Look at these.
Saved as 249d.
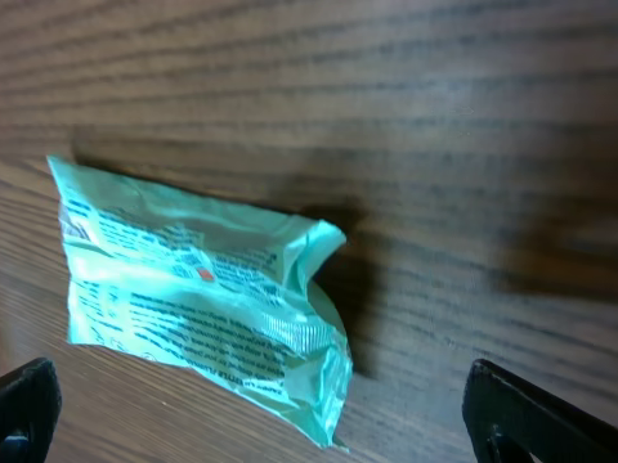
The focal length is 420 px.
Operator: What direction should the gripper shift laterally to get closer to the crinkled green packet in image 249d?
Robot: left
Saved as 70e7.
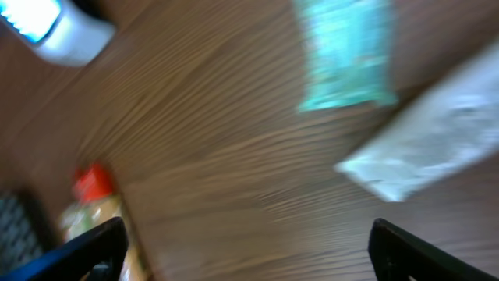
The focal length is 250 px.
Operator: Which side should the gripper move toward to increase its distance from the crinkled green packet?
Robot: left
